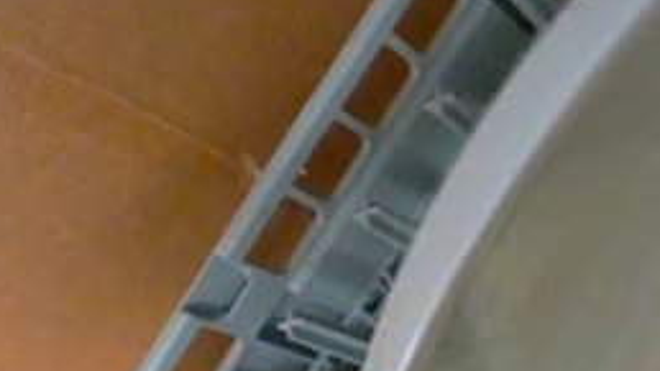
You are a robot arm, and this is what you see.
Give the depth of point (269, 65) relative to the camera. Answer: 18.8 inches
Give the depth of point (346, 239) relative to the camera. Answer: 15.2 inches
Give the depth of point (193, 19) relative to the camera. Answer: 17.4 inches
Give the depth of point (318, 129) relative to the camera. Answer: 14.4 inches
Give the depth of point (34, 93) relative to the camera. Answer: 16.3 inches
